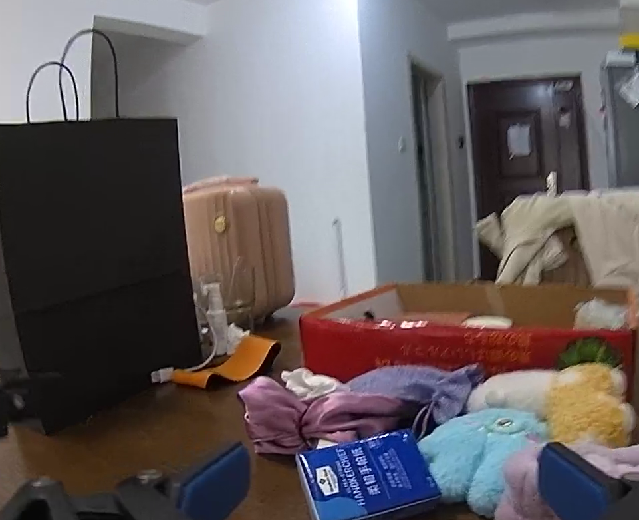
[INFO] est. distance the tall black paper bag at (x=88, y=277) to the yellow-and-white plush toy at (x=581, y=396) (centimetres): 50
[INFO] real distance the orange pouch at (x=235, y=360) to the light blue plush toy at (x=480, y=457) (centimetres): 39
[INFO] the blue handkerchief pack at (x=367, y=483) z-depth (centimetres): 26
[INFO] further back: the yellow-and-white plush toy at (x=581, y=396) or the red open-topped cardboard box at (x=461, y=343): red open-topped cardboard box
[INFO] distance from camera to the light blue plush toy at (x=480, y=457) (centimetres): 28
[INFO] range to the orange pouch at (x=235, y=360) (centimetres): 61
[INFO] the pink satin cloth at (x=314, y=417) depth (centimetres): 35
